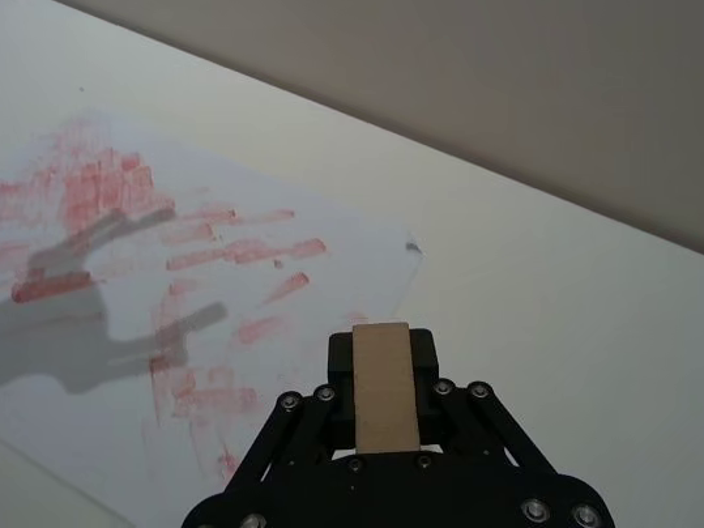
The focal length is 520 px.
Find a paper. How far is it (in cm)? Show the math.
Location: (149, 286)
Edge pixels: (40, 463), (232, 162)
Apparent size = √((232 − 40)² + (463 − 162)²) = 357 px
True size ≈ 21.1 cm
Depth = focal length × true size / apparent size = 520 × 21.1 / 357 = 30.7 cm
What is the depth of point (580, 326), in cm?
30.1
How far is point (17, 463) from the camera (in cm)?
23.4
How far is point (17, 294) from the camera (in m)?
0.290
